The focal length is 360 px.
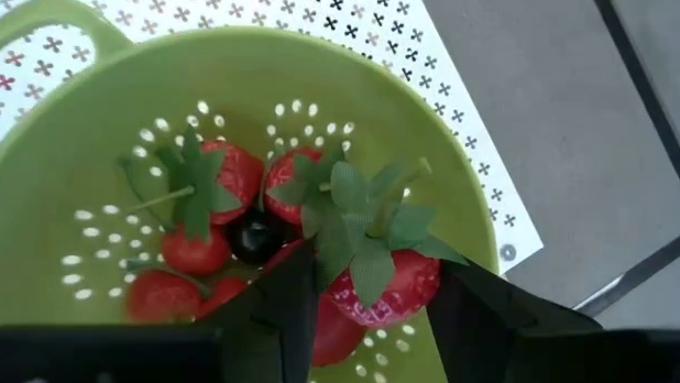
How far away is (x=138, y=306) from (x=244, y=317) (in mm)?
90

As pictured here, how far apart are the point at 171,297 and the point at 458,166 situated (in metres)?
0.112

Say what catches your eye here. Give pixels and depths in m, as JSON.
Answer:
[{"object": "strawberry", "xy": [373, 274], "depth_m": 0.087}]

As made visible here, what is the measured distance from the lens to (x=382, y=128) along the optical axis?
0.438 feet

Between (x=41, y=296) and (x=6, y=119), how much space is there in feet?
0.298

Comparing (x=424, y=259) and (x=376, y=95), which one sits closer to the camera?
(x=424, y=259)

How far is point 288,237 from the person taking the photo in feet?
0.472

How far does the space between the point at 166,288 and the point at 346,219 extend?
8.0cm

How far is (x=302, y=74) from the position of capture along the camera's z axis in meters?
0.122

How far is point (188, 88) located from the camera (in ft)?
0.386

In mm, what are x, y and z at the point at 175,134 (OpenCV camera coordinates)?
(-60, -21, 131)

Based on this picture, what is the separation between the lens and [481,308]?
2.70 inches

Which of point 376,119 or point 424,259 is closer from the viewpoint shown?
point 424,259

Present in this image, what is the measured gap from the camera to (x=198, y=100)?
0.410ft

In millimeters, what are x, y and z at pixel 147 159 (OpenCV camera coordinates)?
(-70, -12, 131)

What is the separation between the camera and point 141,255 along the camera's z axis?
0.464 feet

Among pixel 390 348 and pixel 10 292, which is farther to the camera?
pixel 390 348

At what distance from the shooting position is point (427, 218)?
9.4cm
